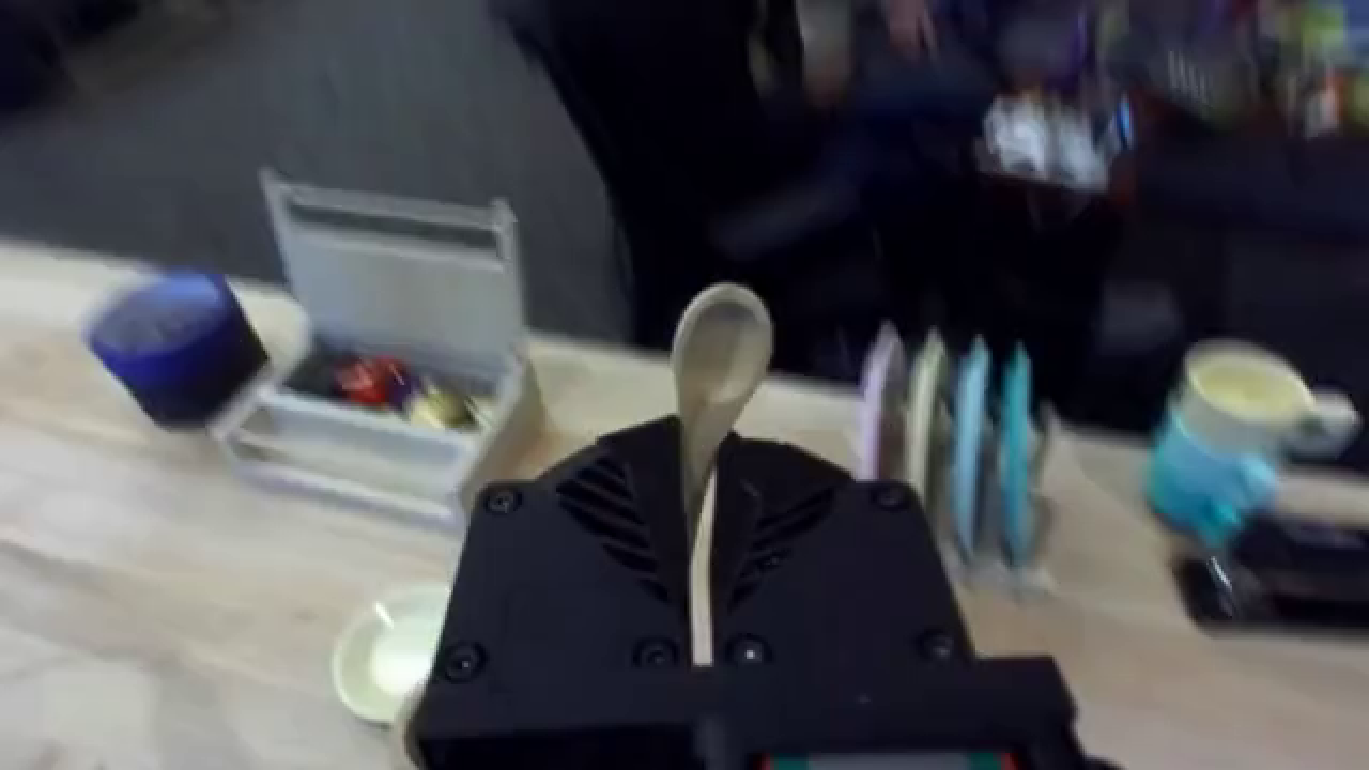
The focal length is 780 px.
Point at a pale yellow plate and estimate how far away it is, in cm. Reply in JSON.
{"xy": [390, 647], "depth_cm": 43.9}
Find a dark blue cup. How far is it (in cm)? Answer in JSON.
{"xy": [178, 341], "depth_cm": 54.4}
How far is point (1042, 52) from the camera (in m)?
1.171
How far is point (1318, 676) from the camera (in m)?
0.404
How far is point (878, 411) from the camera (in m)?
0.406
